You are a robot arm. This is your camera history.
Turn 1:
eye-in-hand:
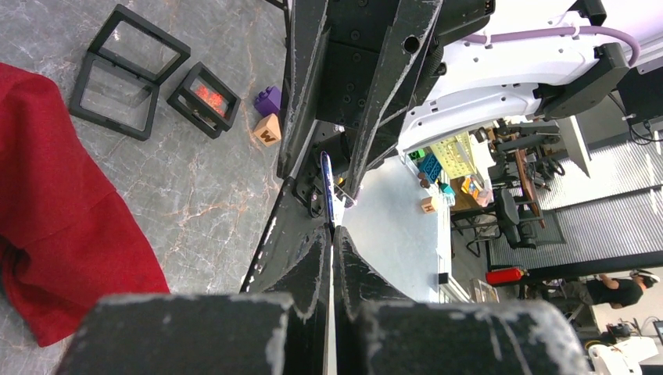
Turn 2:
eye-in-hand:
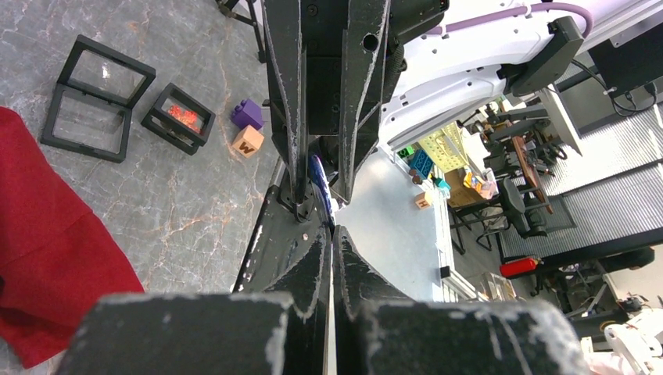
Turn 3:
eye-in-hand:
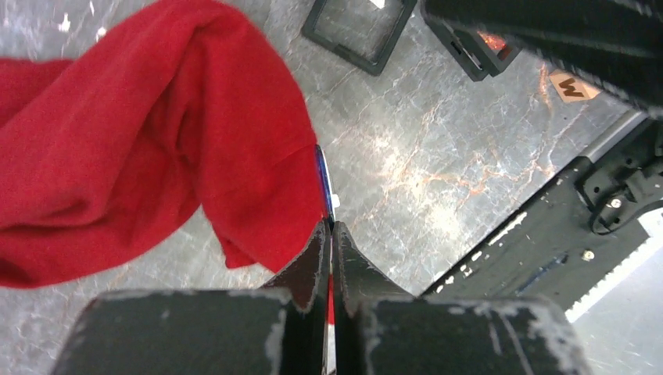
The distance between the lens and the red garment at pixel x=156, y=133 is 20.9cm.
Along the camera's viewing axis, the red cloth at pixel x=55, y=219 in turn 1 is 21.4cm out.
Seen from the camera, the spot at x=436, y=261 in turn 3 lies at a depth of 30.8cm.
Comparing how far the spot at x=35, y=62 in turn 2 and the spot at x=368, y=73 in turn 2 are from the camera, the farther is the spot at x=35, y=62 in turn 2.
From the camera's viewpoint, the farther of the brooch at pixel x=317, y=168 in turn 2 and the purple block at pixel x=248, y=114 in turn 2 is the purple block.
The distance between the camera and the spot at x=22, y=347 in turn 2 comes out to 24.4cm.
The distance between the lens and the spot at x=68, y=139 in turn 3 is 17.7cm.
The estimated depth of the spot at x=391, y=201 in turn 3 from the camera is 29.3cm.
